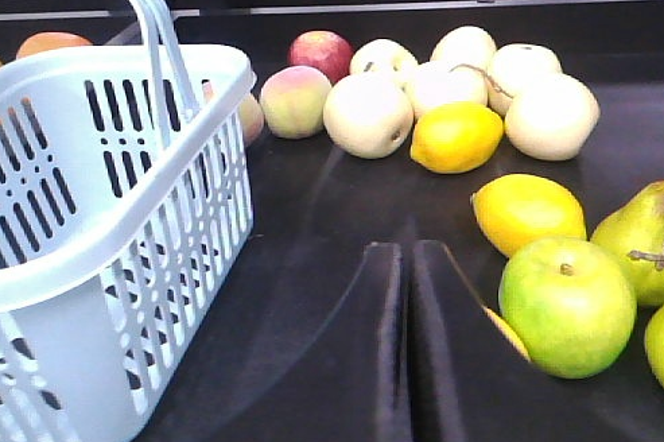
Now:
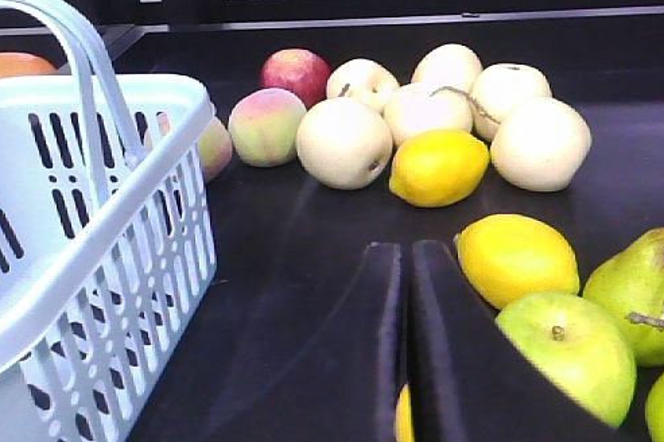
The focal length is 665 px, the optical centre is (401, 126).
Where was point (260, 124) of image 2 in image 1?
[289, 99]
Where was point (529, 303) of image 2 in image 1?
[540, 245]
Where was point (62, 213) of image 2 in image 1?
[112, 174]
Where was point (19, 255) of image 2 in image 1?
[72, 210]
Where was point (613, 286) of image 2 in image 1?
[616, 233]
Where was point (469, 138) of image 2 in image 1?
[485, 110]
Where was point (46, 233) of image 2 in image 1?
[97, 192]
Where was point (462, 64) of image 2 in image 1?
[478, 44]
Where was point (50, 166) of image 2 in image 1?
[102, 129]
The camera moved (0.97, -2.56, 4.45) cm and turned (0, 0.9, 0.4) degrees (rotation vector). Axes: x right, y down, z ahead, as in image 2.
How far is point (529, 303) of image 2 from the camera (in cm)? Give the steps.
In image 1: (540, 245)
Lens distortion: small
Corrected for the turn = (540, 245) rotated by (0, -0.9, -0.4) degrees = (530, 244)
Parallax in y = 244 - 303 = -59 px
Pixels from centre = 244 - 126 = 118 px
Depth = (focal length × move down - pixels from centre × move ahead) / parallax = (665 × (-2.56) - 118 × 4.45) / (-59) = (-1702.4 - 525.1) / (-59) = -2227.5 / (-59) = 37.8 cm
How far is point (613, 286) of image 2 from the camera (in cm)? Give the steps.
In image 1: (616, 233)
Lens distortion: small
Corrected for the turn = (616, 233) rotated by (0, -0.9, -0.4) degrees = (605, 231)
Parallax in y = 231 - 286 = -55 px
Pixels from centre = 231 - 126 = 105 px
Depth = (focal length × move down - pixels from centre × move ahead) / parallax = (665 × (-2.56) - 105 × 4.45) / (-55) = (-1702.4 - 467.25) / (-55) = -2169.65 / (-55) = 39.4 cm
